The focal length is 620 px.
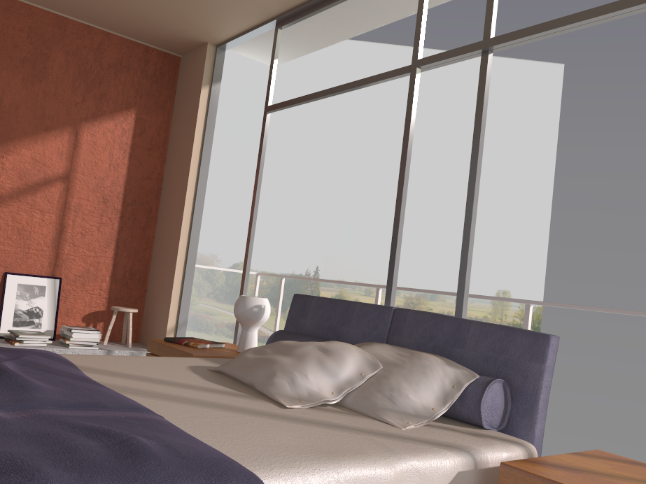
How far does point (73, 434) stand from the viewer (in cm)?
145

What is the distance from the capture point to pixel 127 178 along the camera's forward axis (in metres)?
5.96

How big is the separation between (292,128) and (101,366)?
68.6 feet

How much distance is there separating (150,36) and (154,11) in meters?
0.61

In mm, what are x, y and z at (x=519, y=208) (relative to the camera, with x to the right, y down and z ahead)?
(7191, -1241, 22519)

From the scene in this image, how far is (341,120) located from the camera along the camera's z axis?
22974mm

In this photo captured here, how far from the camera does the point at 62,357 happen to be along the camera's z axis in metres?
2.70

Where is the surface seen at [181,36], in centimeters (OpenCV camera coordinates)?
(-131, -191, 574)

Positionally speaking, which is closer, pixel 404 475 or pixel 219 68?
pixel 404 475

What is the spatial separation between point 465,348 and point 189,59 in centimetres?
460

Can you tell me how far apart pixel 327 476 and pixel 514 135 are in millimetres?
22774

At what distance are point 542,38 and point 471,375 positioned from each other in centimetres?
177

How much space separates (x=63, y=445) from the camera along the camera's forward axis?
1349 millimetres

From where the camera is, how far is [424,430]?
6.83 feet

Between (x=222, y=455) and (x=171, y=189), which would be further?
(x=171, y=189)

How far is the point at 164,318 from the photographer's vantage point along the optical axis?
18.7 feet

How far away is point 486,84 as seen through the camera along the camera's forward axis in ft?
10.8

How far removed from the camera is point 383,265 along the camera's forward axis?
2250cm

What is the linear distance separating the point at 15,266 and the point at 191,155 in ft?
5.86

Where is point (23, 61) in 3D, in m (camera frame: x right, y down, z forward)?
(-2.58, -1.56, 5.40)

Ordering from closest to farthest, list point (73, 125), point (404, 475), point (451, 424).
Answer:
point (404, 475)
point (451, 424)
point (73, 125)

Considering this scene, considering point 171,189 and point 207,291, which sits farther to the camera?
point 207,291

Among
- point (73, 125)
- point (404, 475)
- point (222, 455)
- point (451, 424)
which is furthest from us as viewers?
point (73, 125)
